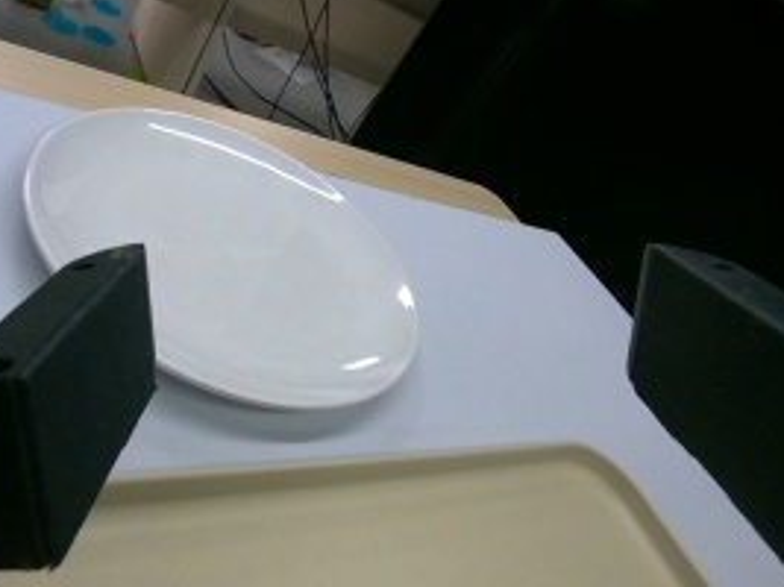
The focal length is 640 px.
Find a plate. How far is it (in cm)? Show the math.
Pixel: (224, 253)
Edge pixels: (30, 164), (413, 356)
Apparent span = √((413 - 30)² + (356 - 164)²) = 428 px
Real span ≈ 20.2 cm
Depth = focal length · real span / apparent span = 640 · 20.2 / 428 = 30.2 cm
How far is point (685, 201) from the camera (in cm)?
109.1
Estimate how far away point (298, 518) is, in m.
0.228
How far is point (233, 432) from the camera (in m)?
0.246
